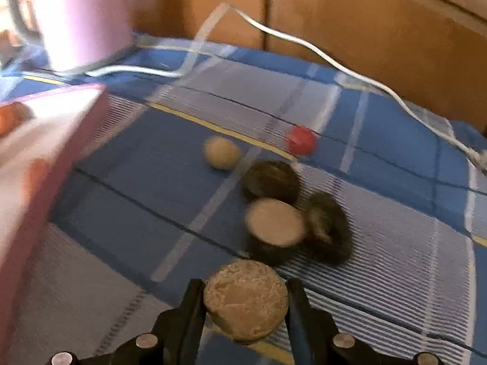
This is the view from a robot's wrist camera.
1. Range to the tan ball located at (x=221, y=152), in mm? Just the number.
220
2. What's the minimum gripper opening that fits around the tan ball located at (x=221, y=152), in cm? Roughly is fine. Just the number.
3
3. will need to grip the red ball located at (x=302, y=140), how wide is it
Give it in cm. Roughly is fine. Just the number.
3
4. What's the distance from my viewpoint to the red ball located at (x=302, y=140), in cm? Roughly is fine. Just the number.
24
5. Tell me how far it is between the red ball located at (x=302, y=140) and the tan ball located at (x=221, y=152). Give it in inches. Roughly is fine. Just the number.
3
